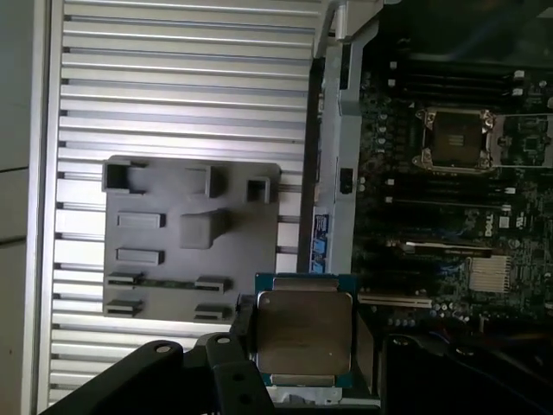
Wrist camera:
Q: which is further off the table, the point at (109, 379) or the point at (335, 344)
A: The point at (109, 379)
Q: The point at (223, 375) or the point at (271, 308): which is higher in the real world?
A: The point at (223, 375)
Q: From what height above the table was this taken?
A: ~42.6 cm
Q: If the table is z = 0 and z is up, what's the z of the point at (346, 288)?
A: ~26.6 cm
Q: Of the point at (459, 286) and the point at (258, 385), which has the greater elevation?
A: The point at (258, 385)
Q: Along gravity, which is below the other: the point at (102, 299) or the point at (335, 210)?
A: The point at (102, 299)
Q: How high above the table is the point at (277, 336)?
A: ~27.2 cm
